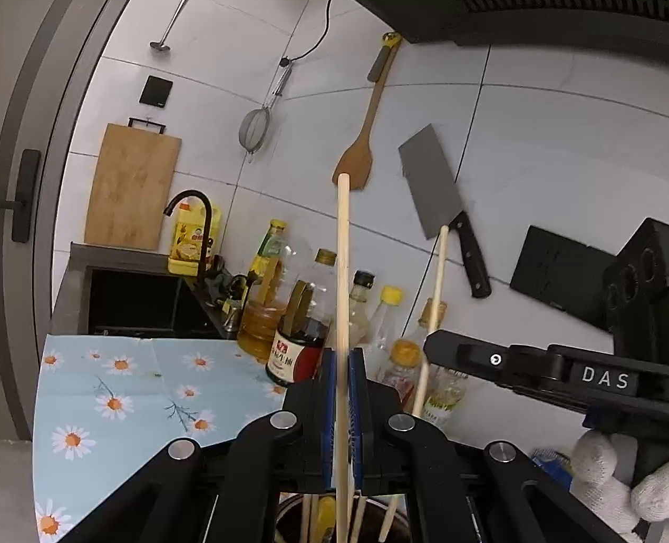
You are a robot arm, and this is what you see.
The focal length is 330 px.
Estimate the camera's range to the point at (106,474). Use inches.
Depth: 9.7 in.
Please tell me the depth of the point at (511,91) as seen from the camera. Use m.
Maybe 0.391 m.
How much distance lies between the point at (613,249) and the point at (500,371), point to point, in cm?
About 30.6 cm.
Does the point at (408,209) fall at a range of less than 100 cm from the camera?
yes
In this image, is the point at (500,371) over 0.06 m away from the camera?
yes
